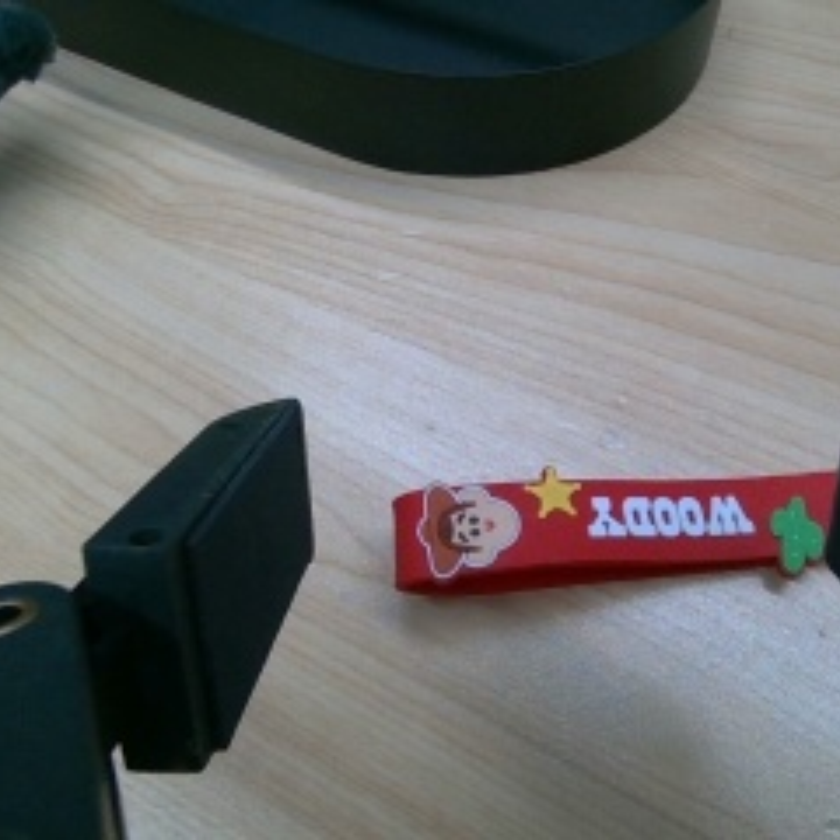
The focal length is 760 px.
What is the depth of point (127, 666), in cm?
6.7
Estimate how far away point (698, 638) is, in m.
0.138
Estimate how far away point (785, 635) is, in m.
0.138
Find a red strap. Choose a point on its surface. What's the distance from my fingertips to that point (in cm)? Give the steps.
Where the fingertips would meet: at (566, 464), depth ≈ 11.2 cm
Red strap: at (551, 533), depth ≈ 13.4 cm
Ahead = object depth − fingertip depth = 13.4 − 11.2 = 2.2 cm
Right of the fingertips ≈ -0.1 cm
Down from the fingertips ≈ 1.4 cm
Total distance = √(ahead² + right² + down²) = √(2.2² + (-0.1)² + 1.4²) = 2.6 cm
